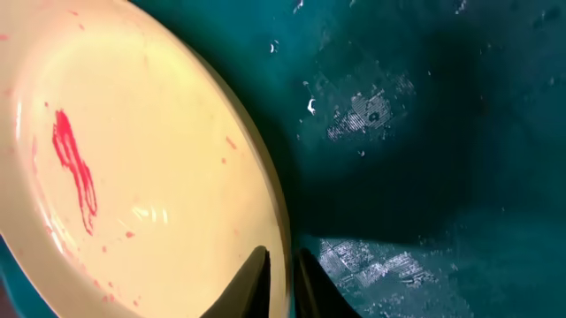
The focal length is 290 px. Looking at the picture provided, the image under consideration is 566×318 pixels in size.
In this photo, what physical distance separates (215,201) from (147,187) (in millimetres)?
38

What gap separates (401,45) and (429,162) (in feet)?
0.115

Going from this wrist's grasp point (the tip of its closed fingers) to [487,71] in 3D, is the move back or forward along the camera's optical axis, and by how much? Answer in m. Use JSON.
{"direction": "back", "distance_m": 0.021}

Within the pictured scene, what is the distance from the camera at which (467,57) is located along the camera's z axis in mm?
75

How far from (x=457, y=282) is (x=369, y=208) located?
1.45 inches

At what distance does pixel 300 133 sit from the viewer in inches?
3.92

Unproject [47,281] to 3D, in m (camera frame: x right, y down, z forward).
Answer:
(-0.145, 0.077, 0.177)

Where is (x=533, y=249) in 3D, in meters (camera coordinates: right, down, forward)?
(0.073, 0.026, 0.082)

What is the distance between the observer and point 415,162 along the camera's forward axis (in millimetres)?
88

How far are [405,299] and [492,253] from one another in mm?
33

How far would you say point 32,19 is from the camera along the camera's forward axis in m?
0.129

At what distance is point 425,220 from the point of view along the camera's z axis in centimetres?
9.2

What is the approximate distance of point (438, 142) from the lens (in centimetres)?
8.4

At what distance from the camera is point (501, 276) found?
3.44 inches

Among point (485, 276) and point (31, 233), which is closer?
point (485, 276)

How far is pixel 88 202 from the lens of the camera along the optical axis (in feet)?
0.504

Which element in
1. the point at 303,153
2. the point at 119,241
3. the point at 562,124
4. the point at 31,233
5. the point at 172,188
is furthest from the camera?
the point at 31,233

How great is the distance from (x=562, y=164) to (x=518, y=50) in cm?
3.2

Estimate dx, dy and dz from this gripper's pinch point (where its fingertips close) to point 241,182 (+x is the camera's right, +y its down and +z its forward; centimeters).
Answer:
(-1.4, -2.6, 1.2)

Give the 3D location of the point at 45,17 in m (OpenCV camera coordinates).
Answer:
(-0.103, -0.062, 0.125)

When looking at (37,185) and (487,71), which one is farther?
(37,185)

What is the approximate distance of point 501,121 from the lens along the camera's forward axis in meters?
0.076

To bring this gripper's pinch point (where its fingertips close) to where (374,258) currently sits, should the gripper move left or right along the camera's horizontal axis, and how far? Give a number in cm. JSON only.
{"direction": "right", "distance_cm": 3.4}

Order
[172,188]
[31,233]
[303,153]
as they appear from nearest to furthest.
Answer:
[303,153] → [172,188] → [31,233]

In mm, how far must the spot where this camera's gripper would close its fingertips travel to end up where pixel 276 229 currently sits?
14

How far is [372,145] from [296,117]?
2.7cm

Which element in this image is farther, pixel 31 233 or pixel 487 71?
pixel 31 233
